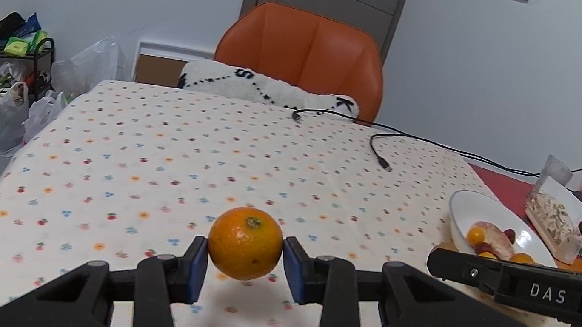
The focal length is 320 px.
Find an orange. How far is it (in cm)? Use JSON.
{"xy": [244, 238], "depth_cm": 13.8}
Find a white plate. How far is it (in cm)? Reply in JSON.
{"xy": [469, 206], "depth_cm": 33.9}
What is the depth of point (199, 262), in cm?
12.1
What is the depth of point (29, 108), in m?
1.291
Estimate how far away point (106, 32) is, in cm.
147.3
